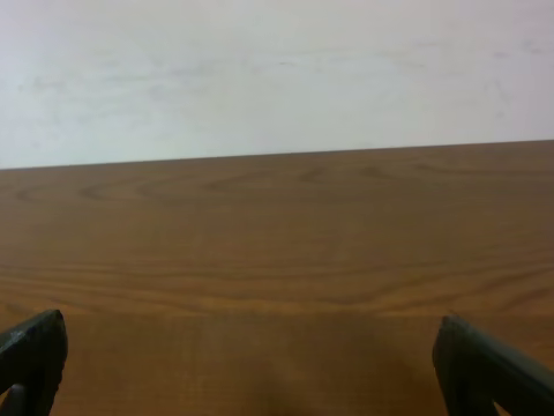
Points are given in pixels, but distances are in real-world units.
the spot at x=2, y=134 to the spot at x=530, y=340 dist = 0.784 meters.
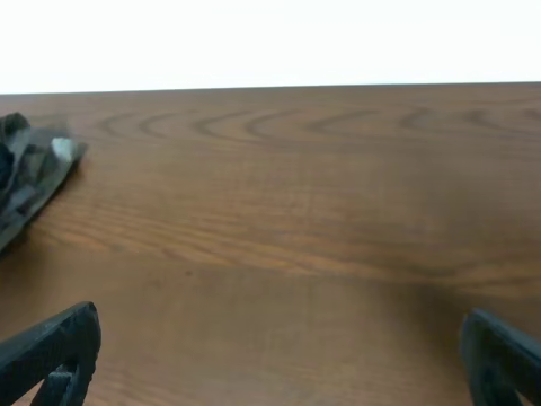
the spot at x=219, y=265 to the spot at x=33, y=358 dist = 0.379 meters.
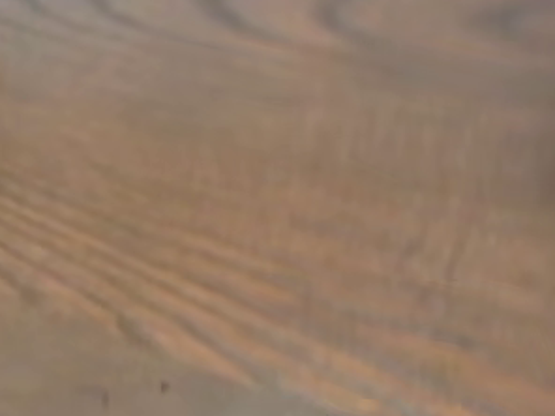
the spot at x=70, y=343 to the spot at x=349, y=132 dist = 0.213 meters.
